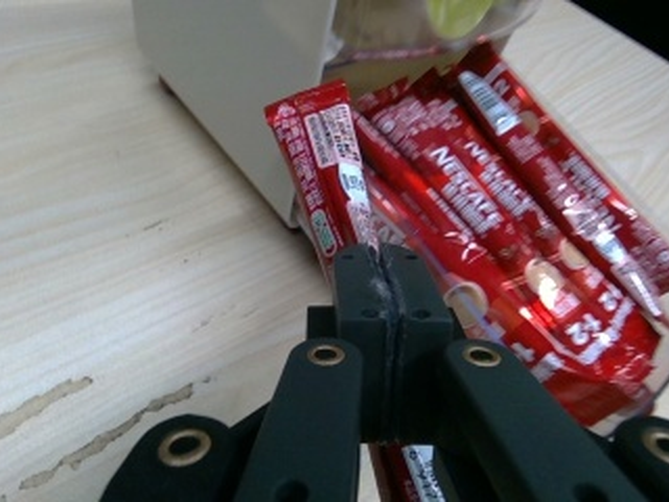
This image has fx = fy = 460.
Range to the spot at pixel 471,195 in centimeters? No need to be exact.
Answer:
17 centimetres
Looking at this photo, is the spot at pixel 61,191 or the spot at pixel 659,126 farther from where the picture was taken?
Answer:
the spot at pixel 659,126
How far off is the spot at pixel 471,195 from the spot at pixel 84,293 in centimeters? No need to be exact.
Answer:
16 centimetres
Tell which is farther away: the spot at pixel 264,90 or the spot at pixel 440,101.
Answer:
the spot at pixel 440,101
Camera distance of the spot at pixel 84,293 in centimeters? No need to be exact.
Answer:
19 centimetres
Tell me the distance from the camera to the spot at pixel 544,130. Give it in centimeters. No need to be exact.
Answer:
21 centimetres
